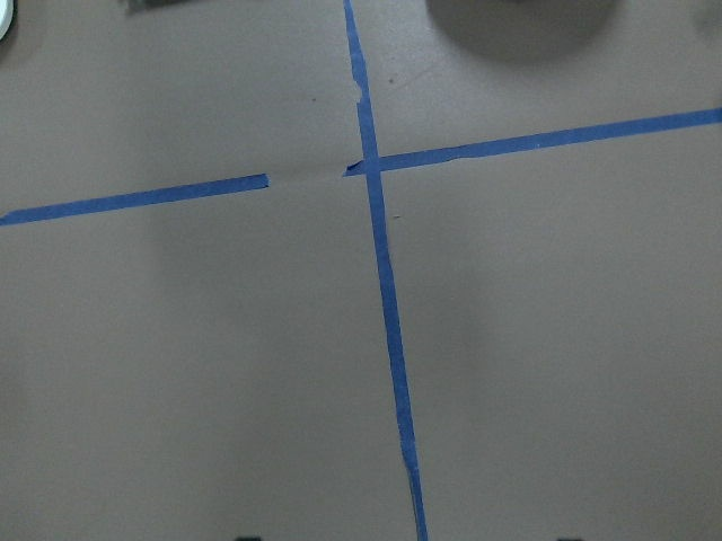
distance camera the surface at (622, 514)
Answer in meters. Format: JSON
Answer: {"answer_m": 0.325}
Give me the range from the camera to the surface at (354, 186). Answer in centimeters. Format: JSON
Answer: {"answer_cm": 35.3}
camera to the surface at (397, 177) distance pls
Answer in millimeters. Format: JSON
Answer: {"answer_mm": 352}
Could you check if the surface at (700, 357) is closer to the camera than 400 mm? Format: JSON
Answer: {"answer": true}
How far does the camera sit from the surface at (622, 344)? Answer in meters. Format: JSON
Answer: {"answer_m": 0.334}
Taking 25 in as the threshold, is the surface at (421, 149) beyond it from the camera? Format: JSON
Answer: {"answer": false}
